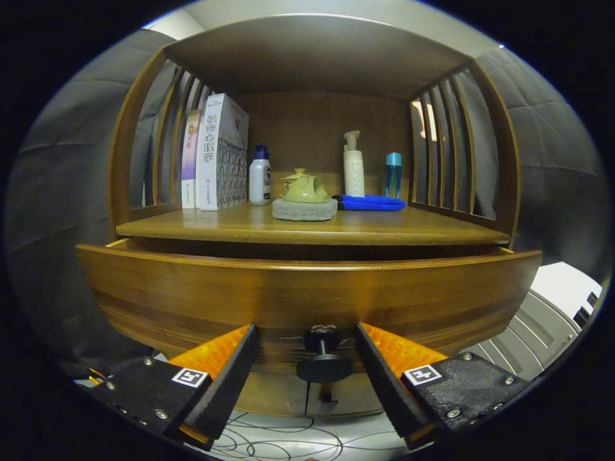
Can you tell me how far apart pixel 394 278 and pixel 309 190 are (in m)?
0.160

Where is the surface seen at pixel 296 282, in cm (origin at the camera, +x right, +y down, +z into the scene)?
(-0.7, 3.9, 13.4)

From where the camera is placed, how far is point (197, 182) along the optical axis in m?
0.348

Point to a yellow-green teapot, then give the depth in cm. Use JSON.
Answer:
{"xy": [304, 187], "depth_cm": 25.5}

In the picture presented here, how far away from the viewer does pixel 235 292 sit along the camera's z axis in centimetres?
13.6

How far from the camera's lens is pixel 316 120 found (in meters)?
0.476

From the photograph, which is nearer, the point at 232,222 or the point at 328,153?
the point at 232,222

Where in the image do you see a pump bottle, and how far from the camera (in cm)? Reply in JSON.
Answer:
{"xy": [353, 168], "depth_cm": 42.4}

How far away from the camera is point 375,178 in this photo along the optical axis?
1.677 feet

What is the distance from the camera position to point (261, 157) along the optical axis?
37.7cm

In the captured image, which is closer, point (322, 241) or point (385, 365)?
point (385, 365)

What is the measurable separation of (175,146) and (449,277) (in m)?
0.454

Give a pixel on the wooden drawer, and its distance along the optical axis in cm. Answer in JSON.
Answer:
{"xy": [177, 294], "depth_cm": 13.7}

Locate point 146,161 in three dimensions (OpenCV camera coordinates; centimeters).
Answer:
(-25.5, -13.0, 24.3)

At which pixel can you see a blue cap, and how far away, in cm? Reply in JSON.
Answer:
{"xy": [261, 153], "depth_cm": 37.6}

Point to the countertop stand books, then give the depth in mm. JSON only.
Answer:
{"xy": [213, 153], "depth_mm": 297}

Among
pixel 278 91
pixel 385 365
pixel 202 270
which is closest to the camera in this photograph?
pixel 385 365

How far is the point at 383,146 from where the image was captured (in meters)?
0.490

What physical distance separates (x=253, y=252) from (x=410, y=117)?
566 mm

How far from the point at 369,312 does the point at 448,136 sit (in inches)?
16.51

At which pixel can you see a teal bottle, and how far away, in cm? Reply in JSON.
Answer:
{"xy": [393, 174], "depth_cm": 41.9}

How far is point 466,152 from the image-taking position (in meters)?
0.265

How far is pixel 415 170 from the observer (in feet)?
1.567
